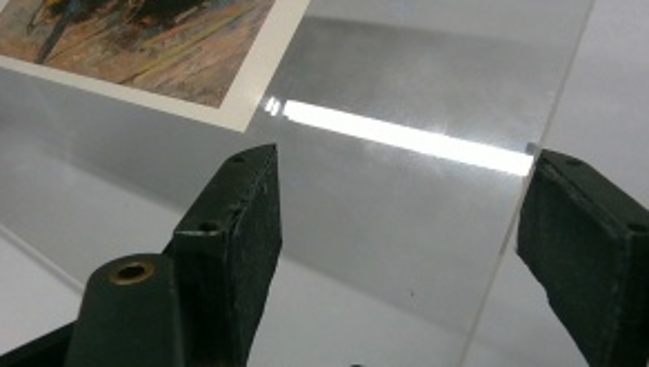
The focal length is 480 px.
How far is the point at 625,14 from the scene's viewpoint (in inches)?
7.64

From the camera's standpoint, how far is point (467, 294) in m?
0.151

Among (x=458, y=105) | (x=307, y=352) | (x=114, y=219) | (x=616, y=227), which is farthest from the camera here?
(x=114, y=219)

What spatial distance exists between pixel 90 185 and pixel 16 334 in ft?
0.244

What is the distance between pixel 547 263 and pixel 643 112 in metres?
0.122

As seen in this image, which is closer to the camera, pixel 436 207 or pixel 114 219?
pixel 436 207

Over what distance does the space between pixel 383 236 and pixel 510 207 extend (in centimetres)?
4.6

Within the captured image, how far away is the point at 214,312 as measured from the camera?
7.4 cm

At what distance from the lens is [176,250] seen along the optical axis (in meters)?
0.073

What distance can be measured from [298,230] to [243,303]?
113 mm

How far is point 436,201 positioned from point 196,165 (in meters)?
0.117

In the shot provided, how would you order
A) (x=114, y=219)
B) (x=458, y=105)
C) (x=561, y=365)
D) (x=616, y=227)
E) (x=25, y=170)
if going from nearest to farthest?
(x=616, y=227) < (x=561, y=365) < (x=458, y=105) < (x=114, y=219) < (x=25, y=170)

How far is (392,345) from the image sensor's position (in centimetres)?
15.0

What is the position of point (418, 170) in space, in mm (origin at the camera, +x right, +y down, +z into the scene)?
(36, -5, 182)

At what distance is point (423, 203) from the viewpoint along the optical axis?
17.5 cm

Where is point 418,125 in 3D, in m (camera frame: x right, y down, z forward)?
(0.038, -0.023, 0.191)

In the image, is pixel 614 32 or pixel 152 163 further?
pixel 152 163

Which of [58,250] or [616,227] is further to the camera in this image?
[58,250]

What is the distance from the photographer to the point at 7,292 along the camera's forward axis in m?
0.239

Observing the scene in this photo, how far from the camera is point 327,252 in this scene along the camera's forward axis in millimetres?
181

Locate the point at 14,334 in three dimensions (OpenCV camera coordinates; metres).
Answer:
(-0.133, 0.065, 0.222)

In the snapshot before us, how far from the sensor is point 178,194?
0.755ft

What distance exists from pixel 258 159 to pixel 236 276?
2.9 centimetres
